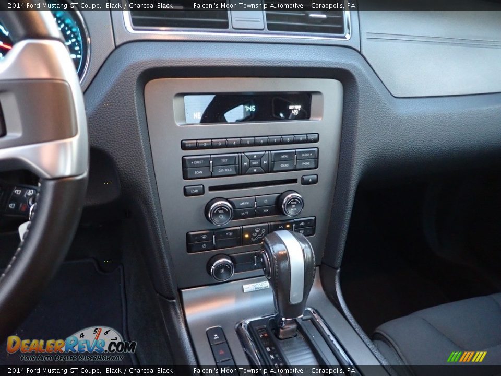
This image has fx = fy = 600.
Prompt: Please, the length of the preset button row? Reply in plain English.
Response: The overall length of the preset button row works out to 178 millimetres.

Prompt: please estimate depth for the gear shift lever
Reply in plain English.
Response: In this image, the depth of the gear shift lever is roughly 733 millimetres.

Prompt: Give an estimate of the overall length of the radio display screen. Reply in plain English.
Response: In the real world, the longest dimension of the radio display screen is about 164 millimetres.

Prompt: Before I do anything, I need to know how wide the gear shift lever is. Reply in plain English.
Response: The width of the gear shift lever is 59 millimetres.

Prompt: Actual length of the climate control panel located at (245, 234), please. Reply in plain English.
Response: The real-world length of the climate control panel located at (245, 234) comes to approximately 180 millimetres.

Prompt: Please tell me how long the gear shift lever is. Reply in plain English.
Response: The longest side of the gear shift lever is approximately 129 millimetres.

